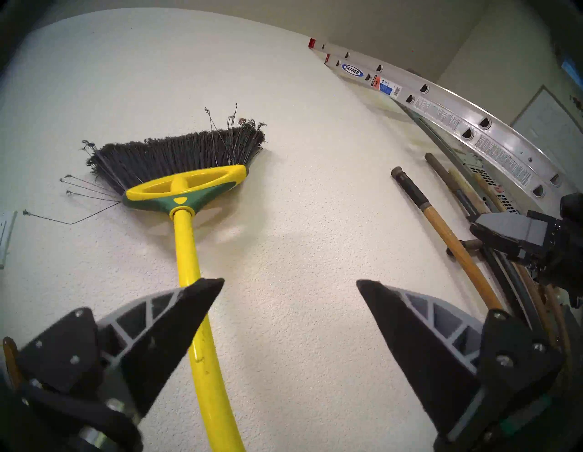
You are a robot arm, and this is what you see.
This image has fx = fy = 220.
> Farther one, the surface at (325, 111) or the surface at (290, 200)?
surface at (325, 111)
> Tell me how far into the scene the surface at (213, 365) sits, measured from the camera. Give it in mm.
170
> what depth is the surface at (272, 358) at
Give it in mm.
314
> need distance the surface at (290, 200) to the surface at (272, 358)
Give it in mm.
325
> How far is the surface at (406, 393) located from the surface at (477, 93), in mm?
3264
